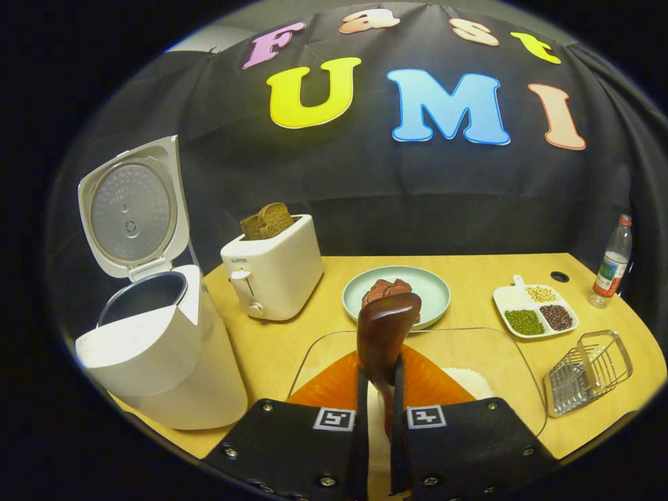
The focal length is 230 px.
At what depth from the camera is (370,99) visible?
506 millimetres

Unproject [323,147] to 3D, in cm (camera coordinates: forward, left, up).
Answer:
(60.2, 4.5, 34.2)

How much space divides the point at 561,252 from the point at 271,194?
102.9 cm

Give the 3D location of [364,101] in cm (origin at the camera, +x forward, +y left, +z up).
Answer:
(51.3, -6.2, 48.9)

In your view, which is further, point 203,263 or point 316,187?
point 203,263

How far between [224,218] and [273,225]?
0.47m

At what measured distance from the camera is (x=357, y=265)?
59.4 cm

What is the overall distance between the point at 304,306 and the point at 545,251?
0.76 m

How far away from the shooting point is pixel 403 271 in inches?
18.73

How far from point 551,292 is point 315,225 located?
0.68 metres

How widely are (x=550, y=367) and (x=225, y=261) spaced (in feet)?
1.83

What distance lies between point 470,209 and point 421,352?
482 millimetres

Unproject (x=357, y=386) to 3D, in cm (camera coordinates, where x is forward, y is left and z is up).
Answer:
(9.0, -0.8, -7.5)

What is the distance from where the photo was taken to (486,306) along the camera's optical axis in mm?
336

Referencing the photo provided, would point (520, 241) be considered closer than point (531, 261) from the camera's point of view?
No

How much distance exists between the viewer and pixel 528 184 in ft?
1.46

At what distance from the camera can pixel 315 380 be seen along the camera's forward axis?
96 mm

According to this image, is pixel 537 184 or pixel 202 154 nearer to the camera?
pixel 537 184

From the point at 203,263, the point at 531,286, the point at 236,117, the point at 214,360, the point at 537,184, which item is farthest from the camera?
the point at 203,263

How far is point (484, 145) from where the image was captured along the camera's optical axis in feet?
1.50

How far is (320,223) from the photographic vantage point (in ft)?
2.30

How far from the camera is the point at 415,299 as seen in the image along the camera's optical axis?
8.8cm

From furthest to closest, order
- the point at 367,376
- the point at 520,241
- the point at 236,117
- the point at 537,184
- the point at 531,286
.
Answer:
the point at 236,117 > the point at 520,241 > the point at 537,184 > the point at 531,286 > the point at 367,376
